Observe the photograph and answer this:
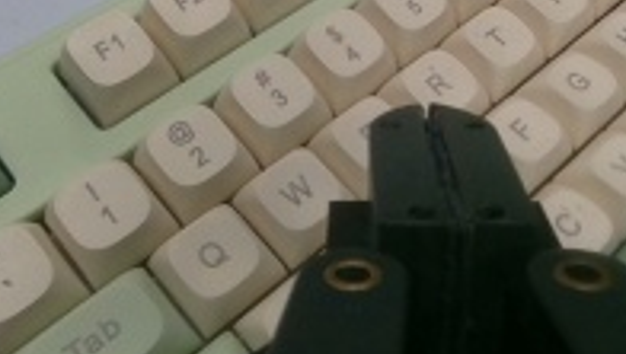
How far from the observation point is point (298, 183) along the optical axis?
0.130 metres

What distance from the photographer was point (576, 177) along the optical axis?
13.3cm

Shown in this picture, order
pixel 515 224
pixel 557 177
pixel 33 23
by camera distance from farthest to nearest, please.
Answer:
pixel 33 23
pixel 557 177
pixel 515 224

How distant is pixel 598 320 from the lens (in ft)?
0.204

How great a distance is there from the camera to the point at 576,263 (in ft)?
0.232

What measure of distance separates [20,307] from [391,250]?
0.228ft

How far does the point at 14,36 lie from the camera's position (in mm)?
188

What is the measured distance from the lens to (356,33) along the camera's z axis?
143 mm

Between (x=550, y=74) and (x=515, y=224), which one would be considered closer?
(x=515, y=224)

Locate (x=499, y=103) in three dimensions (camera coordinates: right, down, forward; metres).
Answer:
(0.040, -0.016, 0.144)

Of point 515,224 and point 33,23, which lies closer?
point 515,224

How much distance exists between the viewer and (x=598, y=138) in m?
0.140

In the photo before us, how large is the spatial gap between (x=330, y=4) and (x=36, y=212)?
0.245ft

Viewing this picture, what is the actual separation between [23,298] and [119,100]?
0.135 feet

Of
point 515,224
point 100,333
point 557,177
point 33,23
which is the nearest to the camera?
point 515,224

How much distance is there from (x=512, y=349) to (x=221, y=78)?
9.0 centimetres

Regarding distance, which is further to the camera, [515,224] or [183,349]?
[183,349]

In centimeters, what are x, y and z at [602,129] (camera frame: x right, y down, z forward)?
(6.1, -1.0, 14.3)

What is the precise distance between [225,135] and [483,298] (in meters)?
0.069

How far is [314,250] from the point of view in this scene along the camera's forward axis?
12.9 cm

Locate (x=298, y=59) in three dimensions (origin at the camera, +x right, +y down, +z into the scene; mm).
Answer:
(-3, -25, 143)

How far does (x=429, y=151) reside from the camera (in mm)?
86
